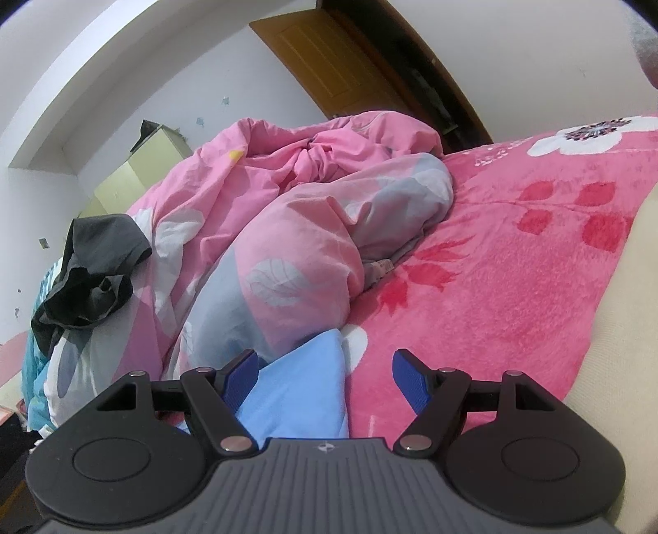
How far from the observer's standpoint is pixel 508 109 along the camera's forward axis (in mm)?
1240

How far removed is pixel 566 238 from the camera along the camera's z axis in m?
0.199

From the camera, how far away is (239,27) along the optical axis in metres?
1.875

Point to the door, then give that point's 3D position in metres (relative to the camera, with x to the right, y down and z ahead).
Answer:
(329,62), at (0.025, -1.577, 1.798)

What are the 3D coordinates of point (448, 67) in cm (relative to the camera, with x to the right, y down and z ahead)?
(72.8, -128.2, 140.7)

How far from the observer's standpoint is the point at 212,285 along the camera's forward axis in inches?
13.35

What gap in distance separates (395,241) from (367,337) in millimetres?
147

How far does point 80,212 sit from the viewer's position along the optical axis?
5.710 ft

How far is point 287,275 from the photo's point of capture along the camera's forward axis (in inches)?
11.82

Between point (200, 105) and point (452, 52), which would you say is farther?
point (200, 105)

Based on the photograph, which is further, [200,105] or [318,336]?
[200,105]

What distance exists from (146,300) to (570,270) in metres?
0.464

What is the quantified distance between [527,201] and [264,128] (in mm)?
621

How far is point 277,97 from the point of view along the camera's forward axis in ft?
6.835

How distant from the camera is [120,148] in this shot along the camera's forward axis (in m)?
2.065

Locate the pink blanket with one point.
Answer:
(494,288)

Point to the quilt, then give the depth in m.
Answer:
[288,230], 0.313 m

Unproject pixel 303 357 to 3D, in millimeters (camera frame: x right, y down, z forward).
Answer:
(-22, 73, 294)

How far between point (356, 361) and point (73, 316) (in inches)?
14.62
